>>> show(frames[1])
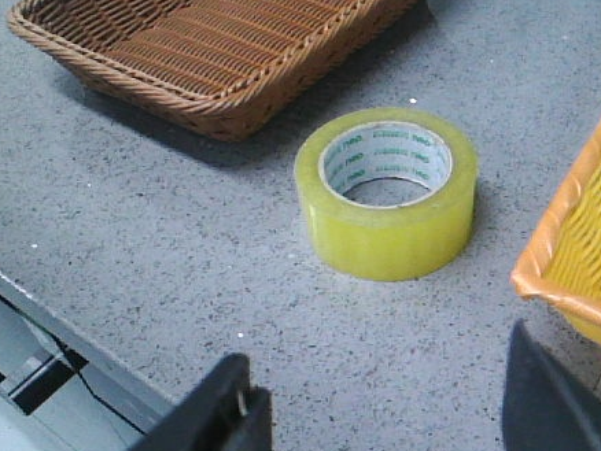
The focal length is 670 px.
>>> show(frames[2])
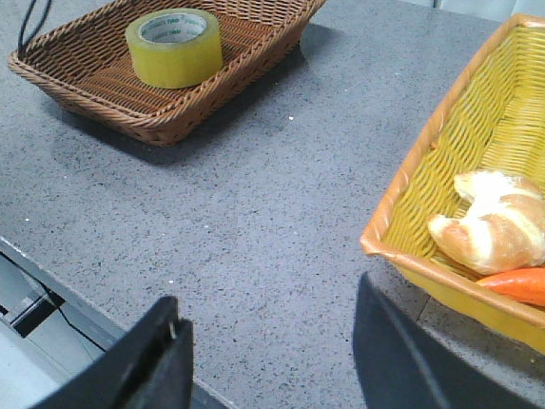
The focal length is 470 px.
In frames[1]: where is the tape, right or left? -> right
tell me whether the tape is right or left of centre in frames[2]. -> left
